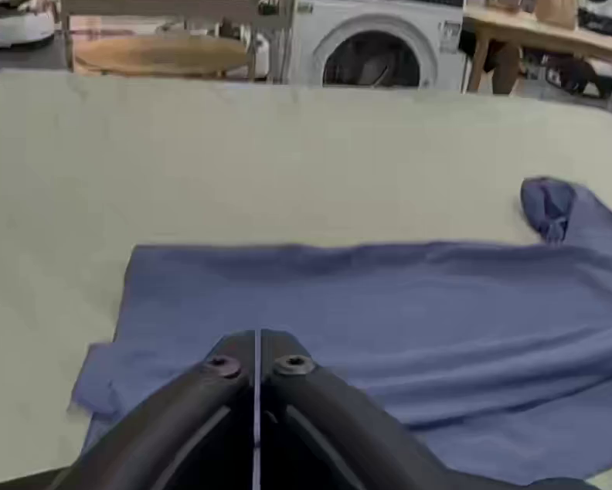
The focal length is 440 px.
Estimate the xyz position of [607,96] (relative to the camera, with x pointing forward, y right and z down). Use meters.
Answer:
(3.572, 3.037, -1.253)

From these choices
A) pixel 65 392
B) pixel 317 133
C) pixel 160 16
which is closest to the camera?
pixel 65 392

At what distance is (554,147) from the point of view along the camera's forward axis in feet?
2.627

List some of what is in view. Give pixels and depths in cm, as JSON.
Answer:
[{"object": "shirt", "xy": [432, 317], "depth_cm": 38.9}]

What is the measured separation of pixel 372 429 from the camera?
0.275 feet

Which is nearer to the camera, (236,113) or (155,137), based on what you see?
(155,137)

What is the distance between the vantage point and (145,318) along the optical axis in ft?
1.112

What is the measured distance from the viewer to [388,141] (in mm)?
714

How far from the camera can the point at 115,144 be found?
1.909 feet

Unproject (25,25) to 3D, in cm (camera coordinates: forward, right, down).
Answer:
(273.3, -227.3, -168.9)

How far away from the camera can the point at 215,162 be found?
0.579 m

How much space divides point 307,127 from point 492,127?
411 mm

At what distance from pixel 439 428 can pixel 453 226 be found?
284mm

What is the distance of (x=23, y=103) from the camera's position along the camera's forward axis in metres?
0.654

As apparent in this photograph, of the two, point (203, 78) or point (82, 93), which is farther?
point (203, 78)

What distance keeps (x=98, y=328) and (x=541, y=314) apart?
403 mm

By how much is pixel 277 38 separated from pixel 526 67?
155.46 inches

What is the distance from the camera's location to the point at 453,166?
0.664 meters
